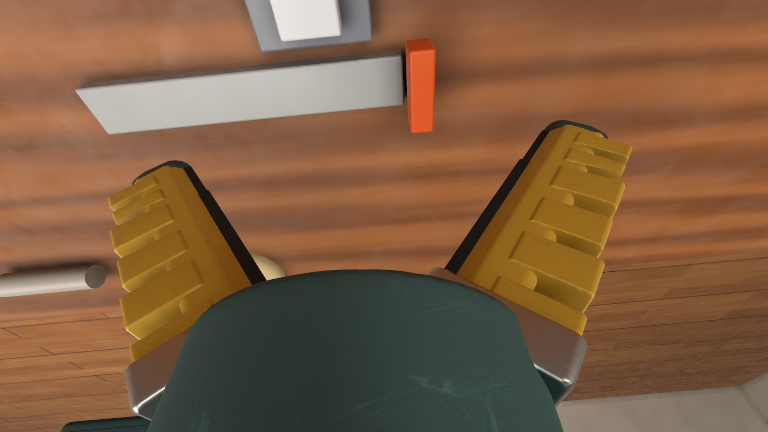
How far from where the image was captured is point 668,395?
3.66 meters

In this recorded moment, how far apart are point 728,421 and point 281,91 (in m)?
5.38

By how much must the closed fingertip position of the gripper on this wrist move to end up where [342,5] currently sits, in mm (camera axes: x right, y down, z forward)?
(-18, -110, 76)

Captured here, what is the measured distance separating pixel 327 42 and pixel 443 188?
0.539ft

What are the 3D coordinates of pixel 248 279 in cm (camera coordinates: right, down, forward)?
(-3.0, 1.4, 7.3)

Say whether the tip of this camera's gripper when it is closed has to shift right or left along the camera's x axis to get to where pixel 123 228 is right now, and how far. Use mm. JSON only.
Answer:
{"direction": "left", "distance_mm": 61}

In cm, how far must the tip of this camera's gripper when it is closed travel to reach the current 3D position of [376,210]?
21.3

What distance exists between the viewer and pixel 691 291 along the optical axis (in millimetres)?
2080

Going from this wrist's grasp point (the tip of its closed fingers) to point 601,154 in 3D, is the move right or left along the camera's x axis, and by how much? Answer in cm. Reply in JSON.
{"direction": "right", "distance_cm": 6.5}

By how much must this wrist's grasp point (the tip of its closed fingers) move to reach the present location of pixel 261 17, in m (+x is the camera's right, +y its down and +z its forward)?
(-0.067, -0.104, 0.078)

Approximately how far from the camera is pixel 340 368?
0.123ft

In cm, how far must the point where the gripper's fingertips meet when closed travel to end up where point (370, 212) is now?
21.5

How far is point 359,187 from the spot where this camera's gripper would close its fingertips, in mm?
192

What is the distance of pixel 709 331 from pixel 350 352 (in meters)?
3.66

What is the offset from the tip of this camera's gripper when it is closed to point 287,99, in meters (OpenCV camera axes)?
(-0.062, -0.068, 0.114)

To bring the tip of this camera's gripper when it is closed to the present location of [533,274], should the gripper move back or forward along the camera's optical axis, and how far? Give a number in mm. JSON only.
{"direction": "back", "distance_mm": 53}

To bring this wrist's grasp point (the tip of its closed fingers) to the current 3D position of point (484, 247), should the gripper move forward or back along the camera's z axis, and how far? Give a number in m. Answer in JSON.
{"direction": "back", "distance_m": 0.047}

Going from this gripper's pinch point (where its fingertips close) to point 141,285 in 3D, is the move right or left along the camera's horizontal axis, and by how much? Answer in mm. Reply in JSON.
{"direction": "left", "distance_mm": 49}

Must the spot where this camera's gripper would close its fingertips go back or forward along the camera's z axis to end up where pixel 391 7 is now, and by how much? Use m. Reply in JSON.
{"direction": "forward", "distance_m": 0.088}

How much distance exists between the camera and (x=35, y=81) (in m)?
0.23
